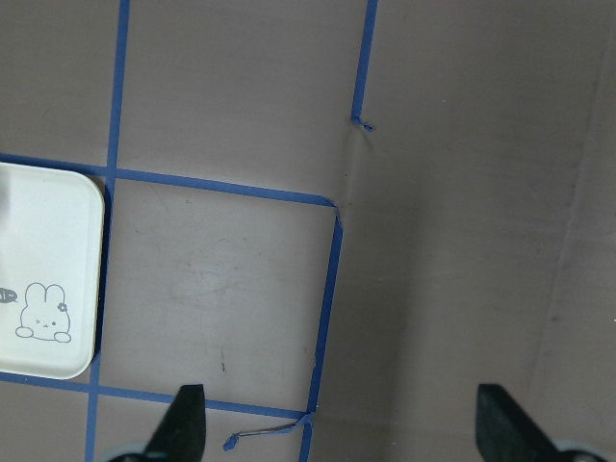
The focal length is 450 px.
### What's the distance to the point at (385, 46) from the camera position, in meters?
The camera is 0.442m from the point at (385, 46).

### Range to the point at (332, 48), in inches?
Approximately 17.4in.

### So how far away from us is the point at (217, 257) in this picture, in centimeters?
I'd say 47.1cm.

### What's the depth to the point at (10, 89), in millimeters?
Maybe 447mm.

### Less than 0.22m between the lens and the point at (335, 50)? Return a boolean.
False

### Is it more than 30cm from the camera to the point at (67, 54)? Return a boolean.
True

